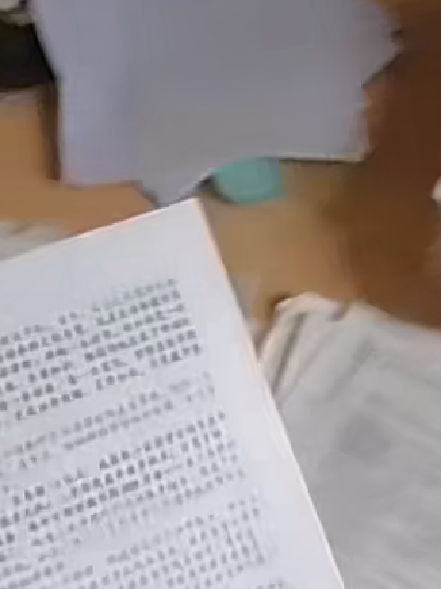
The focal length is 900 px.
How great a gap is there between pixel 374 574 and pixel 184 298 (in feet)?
1.082

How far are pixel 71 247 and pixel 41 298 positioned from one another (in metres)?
0.020

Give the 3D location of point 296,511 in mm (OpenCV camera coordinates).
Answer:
(26, 73, 304)

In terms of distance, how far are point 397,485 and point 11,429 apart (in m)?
0.372

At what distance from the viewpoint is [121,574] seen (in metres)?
0.293

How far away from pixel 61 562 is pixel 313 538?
0.272 ft

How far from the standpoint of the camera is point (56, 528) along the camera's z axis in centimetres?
29.2

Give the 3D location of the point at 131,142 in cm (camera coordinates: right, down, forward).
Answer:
(-7.7, -13.2, 78.9)

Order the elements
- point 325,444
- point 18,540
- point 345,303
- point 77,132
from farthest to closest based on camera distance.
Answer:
point 77,132 > point 345,303 > point 325,444 > point 18,540

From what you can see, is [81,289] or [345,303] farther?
[345,303]

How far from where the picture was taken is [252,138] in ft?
2.705

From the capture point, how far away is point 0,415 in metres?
0.293

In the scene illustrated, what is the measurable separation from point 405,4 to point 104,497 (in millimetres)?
761

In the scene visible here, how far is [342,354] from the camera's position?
0.654 m

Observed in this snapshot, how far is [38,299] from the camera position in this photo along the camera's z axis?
0.299 m

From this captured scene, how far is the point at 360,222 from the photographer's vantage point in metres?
0.702

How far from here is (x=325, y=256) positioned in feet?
2.278

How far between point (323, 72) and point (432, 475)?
412mm

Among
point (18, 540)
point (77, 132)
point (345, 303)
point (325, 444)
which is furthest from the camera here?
point (77, 132)

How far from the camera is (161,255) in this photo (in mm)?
308

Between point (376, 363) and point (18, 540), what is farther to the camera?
point (376, 363)

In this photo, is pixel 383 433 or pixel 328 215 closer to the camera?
pixel 383 433

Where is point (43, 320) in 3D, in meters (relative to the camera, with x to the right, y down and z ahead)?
(-0.058, 0.008, 0.299)
